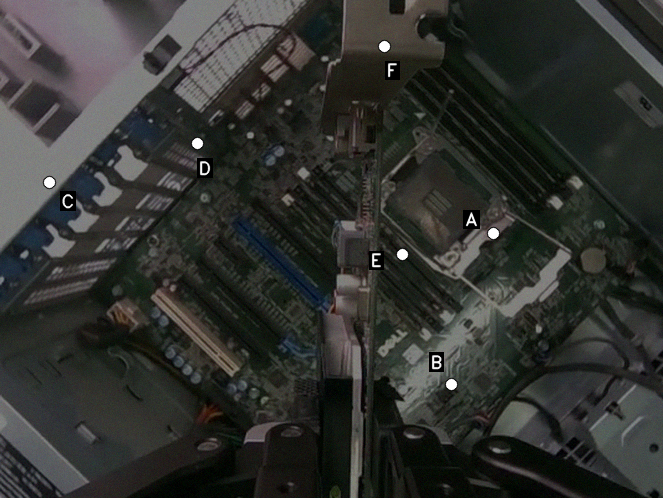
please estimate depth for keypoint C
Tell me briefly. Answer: The depth is 22.3 cm.
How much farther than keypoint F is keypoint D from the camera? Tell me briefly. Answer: I'd say 21.6 cm.
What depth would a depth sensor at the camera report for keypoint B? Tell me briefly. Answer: The depth is 37.7 cm.
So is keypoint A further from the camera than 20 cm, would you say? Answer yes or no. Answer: yes
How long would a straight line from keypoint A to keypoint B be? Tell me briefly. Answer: About 12.0 cm, straight-line.
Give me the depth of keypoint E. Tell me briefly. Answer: It's 37.1 cm away.
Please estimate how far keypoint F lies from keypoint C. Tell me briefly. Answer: I get 18.7 cm.
